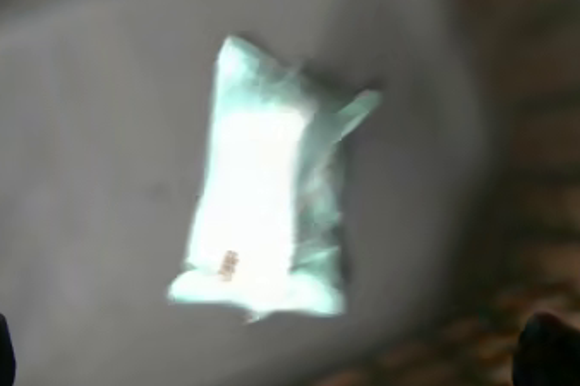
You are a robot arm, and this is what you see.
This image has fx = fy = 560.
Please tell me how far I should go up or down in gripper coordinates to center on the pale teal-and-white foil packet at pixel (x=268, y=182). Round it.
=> It's 7 cm down in the gripper's frame.
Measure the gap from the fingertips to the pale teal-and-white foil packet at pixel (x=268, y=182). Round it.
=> Estimated at 20 cm.
